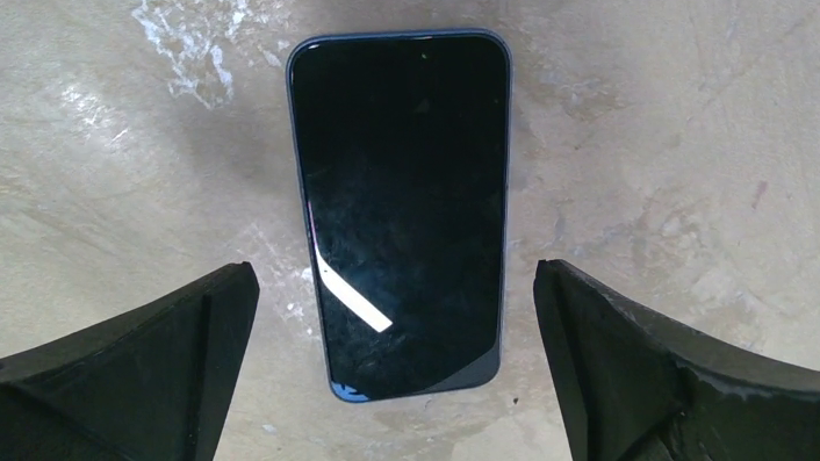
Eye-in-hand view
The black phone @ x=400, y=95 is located 55 mm from the end effector's fingertips.
